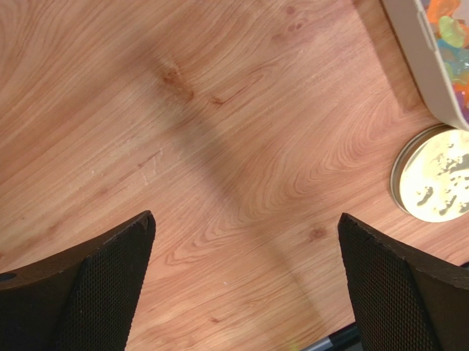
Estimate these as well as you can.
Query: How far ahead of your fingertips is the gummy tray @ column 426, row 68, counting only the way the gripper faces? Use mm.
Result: Approx. 105 millimeters.
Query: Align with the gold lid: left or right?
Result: Looks like right.
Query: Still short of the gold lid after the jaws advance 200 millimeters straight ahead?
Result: no
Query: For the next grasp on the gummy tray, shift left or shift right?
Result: I'd say right.
